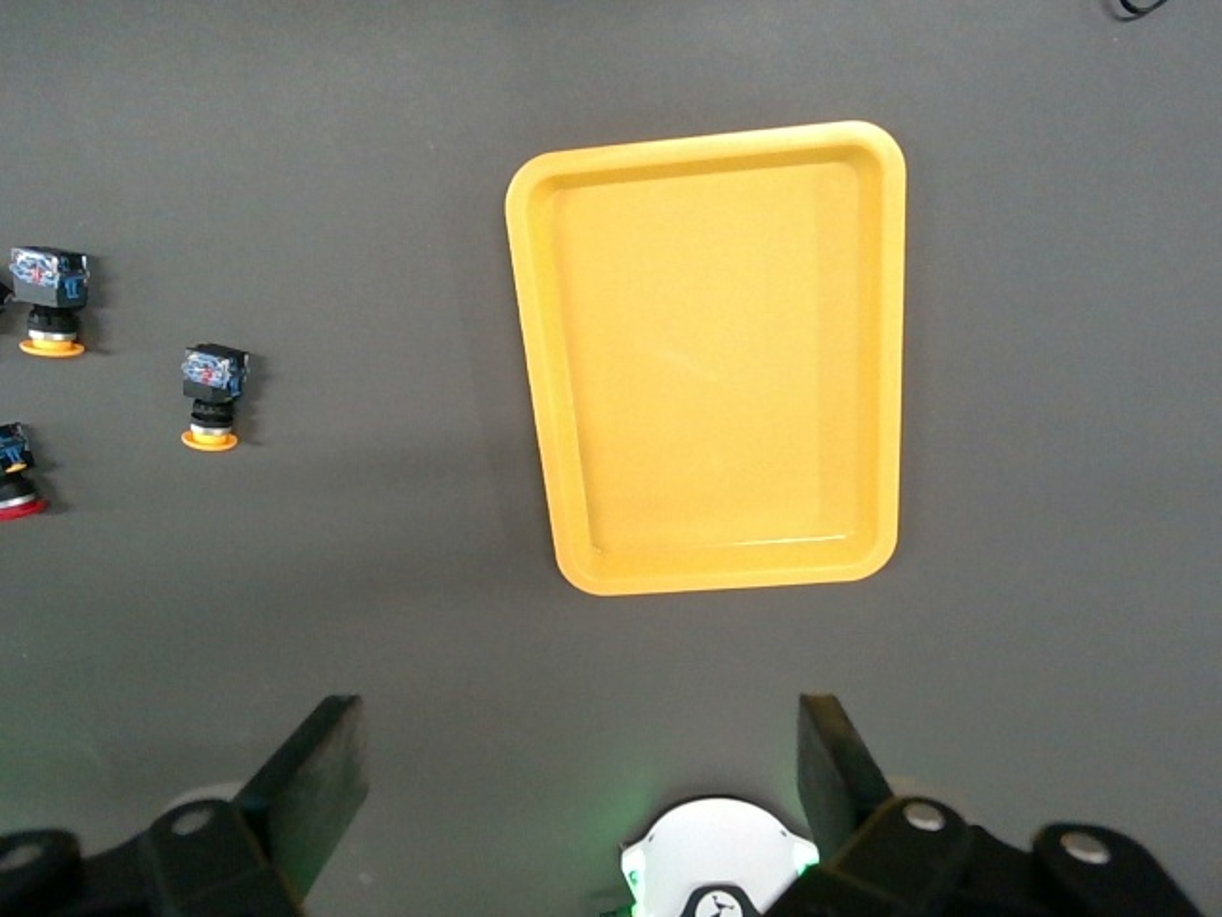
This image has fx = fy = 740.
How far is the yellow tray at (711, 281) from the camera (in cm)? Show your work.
Actual span: about 33.1 cm
Edge pixels: (701, 139), (739, 584)
Span in pixels = sqrt((739 - 701)^2 + (584 - 139)^2) = 447 px
Depth = focal length * actual span / span in pixels = 740 * 33.1 / 447 = 54.8 cm
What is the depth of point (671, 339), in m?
0.550
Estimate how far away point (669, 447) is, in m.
0.579
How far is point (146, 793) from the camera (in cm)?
74.8
